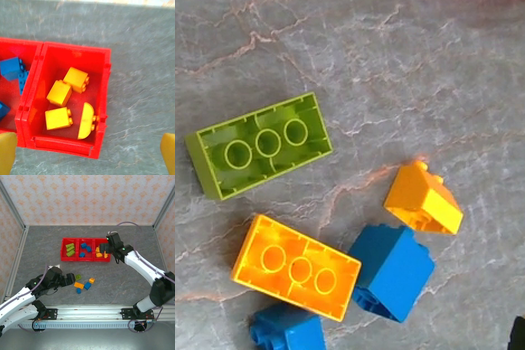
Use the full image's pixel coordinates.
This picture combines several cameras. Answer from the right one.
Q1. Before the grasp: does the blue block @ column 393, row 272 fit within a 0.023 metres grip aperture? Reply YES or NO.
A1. NO

